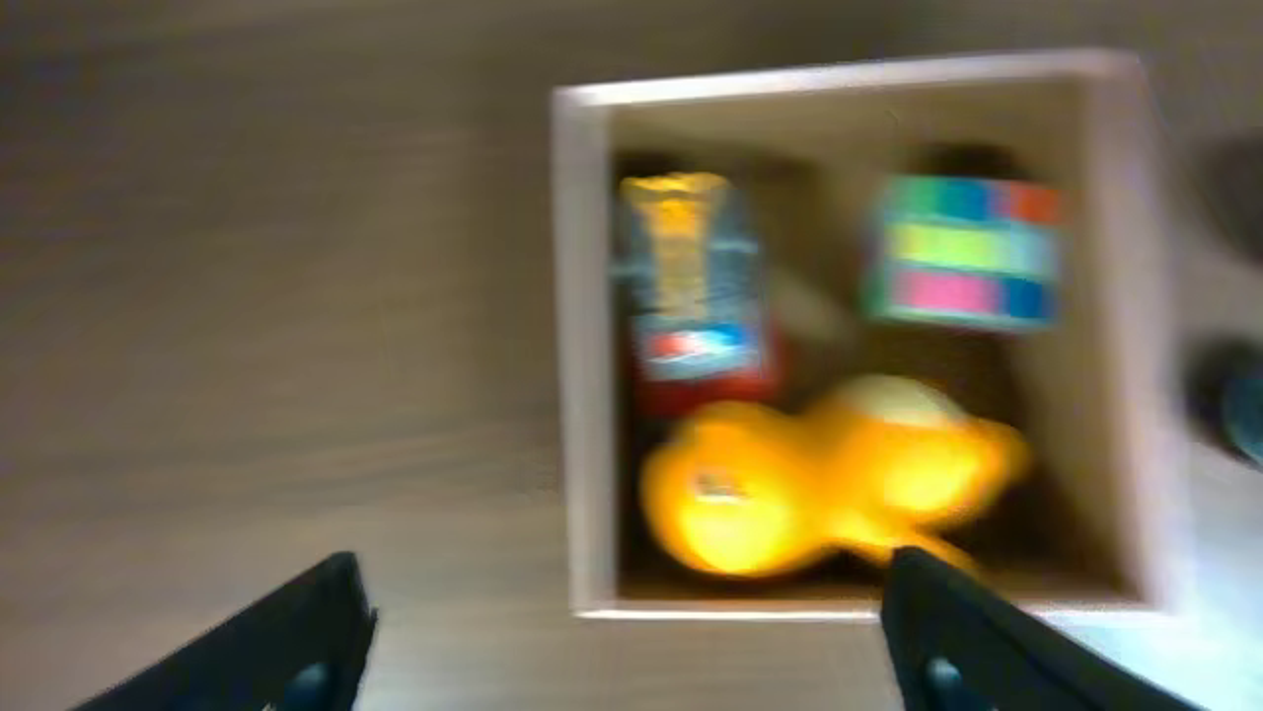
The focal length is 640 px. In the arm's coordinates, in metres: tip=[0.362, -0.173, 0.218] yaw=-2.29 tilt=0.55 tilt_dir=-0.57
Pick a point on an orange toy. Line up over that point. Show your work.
Orange toy: pixel (778, 490)
Spot straight below the gripper: (665, 486)
Offset right in the picture ≈ 0.039 m
Offset up in the picture ≈ 0.000 m
Picture right, in the arm's axes = (cos(yaw), sin(yaw)) = (cos(-2.29), sin(-2.29)) = (-0.659, -0.752)
Picture up, in the arm's axes = (-sin(yaw), cos(yaw)) = (0.752, -0.659)
Move = offset right × picture right + offset up × picture up = 0.039 × (-0.659, -0.752) + 0.000 × (0.752, -0.659) = (-0.026, -0.029) m
Goal = tip + move = (0.362, -0.173) + (-0.026, -0.029) = (0.336, -0.202) m
Length of the move = √((-0.026)² + (-0.029)²) = 0.039 m
Lined up already (within 0.02 m)? 0.039 ≥ 0.02, so no
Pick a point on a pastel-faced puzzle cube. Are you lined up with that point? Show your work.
Pastel-faced puzzle cube: pixel (962, 273)
Spot straight below the gripper: (665, 486)
Offset right in the picture ≈ 0.115 m
Offset up in the picture ≈ 0.081 m
Picture right, in the arm's axes = (cos(yaw), sin(yaw)) = (cos(-2.29), sin(-2.29)) = (-0.659, -0.752)
Picture up, in the arm's axes = (-sin(yaw), cos(yaw)) = (0.752, -0.659)
Move = offset right × picture right + offset up × picture up = 0.115 × (-0.659, -0.752) + 0.081 × (0.752, -0.659) = (-0.015, -0.140) m
Goal = tip + move = (0.362, -0.173) + (-0.015, -0.140) = (0.347, -0.313) m
Length of the move = √((-0.015)² + (-0.140)²) = 0.141 m
Lined up (within 0.02 m)? 0.141 ≥ 0.02, so no
